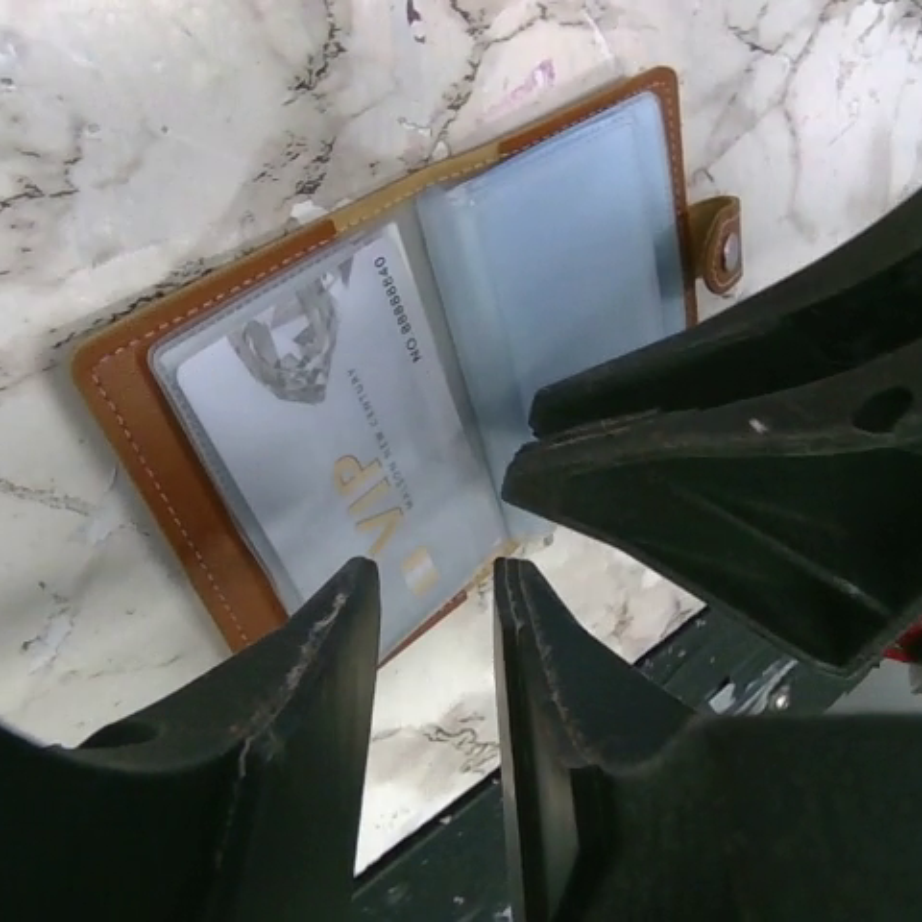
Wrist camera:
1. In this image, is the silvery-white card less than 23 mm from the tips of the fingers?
No.
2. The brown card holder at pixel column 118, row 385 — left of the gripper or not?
Yes.
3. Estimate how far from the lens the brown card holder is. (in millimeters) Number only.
143
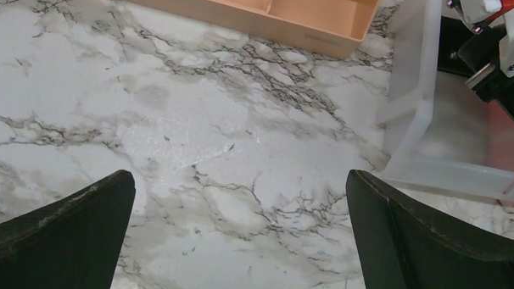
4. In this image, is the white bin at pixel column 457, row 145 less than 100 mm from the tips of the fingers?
No.
